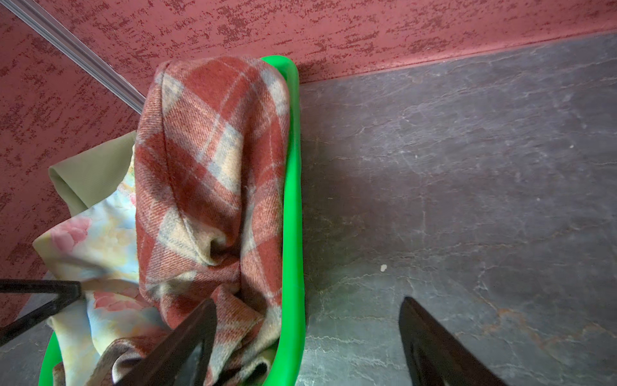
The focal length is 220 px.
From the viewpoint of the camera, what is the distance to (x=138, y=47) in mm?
475

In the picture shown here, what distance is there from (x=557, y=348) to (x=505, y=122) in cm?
19.8

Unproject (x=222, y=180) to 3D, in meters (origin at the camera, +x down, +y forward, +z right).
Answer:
(-0.005, 0.191, -0.072)

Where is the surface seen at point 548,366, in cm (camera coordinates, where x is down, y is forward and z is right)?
(11.8, 15.3, 17.3)

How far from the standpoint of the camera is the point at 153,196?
0.572 ft

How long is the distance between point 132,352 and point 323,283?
167 mm

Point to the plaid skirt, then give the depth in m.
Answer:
[206,167], 0.190 m

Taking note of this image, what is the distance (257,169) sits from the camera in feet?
0.652

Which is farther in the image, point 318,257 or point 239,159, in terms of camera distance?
point 318,257

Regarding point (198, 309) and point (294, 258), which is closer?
point (198, 309)

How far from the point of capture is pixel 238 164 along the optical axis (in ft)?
0.628

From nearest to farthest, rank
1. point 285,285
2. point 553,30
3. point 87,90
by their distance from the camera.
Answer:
point 285,285 < point 553,30 < point 87,90

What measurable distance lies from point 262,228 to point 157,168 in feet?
0.321

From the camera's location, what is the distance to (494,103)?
0.830 feet

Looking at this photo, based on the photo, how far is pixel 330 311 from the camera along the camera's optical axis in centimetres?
22.0

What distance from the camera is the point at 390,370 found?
0.183 m

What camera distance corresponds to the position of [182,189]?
0.185 meters

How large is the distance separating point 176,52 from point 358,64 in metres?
0.381
